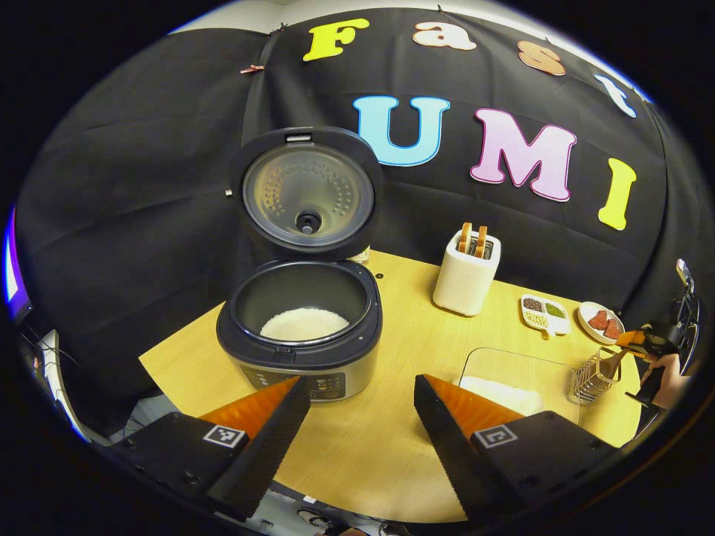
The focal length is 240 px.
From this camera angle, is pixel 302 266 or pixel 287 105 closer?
pixel 302 266

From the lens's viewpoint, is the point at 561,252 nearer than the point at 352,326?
No

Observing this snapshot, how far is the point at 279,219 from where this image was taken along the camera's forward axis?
38.3 centimetres

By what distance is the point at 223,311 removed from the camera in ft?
0.971

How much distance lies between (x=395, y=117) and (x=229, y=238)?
2.797ft

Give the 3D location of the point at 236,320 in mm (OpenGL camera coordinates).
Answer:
(-156, -76, -271)

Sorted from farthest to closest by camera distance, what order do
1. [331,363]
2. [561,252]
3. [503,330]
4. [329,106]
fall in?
[329,106]
[561,252]
[503,330]
[331,363]

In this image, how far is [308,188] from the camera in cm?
34.3

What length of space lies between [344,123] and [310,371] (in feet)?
2.803

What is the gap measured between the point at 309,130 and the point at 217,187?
77.3 cm

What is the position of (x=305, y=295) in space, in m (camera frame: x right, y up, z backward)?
(-0.096, -0.057, -0.431)

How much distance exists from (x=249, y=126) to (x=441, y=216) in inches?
36.06

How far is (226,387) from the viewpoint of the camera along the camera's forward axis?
0.316 m

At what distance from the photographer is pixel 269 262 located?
41.4cm

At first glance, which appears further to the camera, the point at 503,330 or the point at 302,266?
the point at 503,330

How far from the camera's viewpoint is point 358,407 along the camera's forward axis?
12.31 inches

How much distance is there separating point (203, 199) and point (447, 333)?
38.09 inches

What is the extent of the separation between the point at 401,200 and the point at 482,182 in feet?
0.907

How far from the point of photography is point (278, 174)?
31.7 centimetres

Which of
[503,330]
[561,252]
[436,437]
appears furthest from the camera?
[561,252]

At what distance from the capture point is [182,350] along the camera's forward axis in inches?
14.56

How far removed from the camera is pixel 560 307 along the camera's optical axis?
20.03 inches

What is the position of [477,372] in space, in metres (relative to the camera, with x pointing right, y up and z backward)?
(0.215, -0.213, -0.350)
